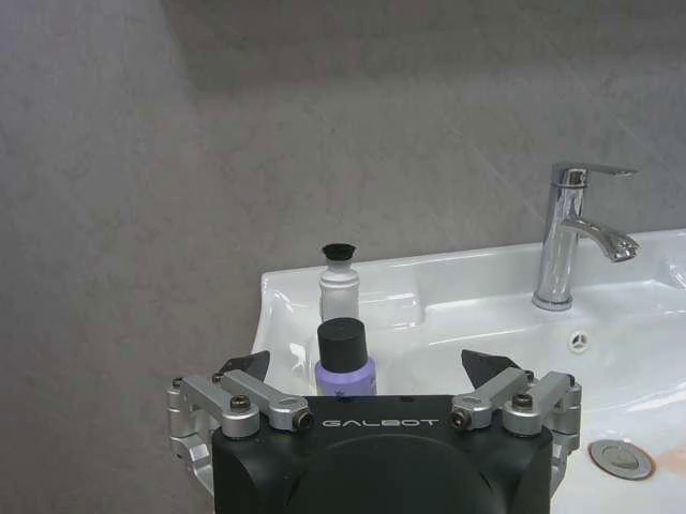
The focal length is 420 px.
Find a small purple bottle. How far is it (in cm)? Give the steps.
Pixel: (344, 369)
Endpoints: (321, 357), (368, 357)
Size in the image = 368 - 321 = 47 px
True size: about 3.4 cm
Distance = focal length * true size / size in the image = 420 * 3.4 / 47 = 30.4 cm
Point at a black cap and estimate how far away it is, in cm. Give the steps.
Pixel: (341, 334)
Endpoints: (339, 319), (345, 372)
Size in the image = sqrt((345 - 339)^2 + (372 - 319)^2) = 53 px
True size: about 3.9 cm
Distance = focal length * true size / size in the image = 420 * 3.9 / 53 = 30.9 cm
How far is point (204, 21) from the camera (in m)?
0.499
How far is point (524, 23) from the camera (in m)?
0.534
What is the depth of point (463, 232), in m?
0.612
